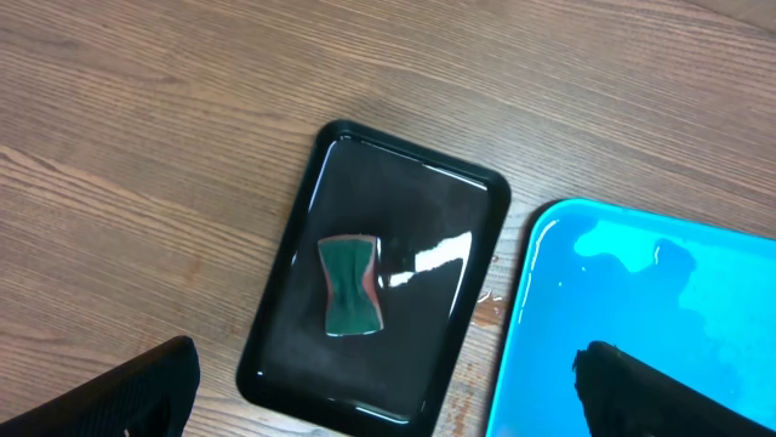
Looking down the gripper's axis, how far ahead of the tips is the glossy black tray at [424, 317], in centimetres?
23.9 centimetres

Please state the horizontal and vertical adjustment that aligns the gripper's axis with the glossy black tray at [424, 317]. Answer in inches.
right by 1.4 inches; down by 7.4 inches

